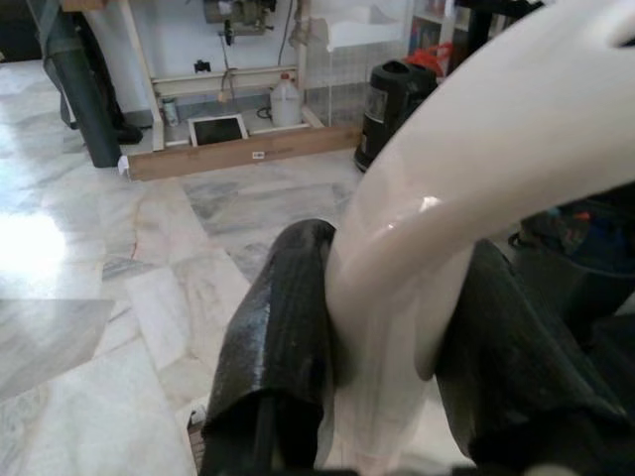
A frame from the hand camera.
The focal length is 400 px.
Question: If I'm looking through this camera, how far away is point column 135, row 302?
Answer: 111 centimetres

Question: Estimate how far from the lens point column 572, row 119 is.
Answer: 7 centimetres

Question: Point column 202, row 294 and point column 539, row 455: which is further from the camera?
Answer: point column 202, row 294

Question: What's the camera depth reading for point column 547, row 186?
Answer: 7 centimetres

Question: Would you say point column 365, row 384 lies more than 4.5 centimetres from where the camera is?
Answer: yes

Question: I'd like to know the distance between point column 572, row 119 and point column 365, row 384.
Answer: 6 centimetres

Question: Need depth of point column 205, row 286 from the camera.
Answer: 116 centimetres

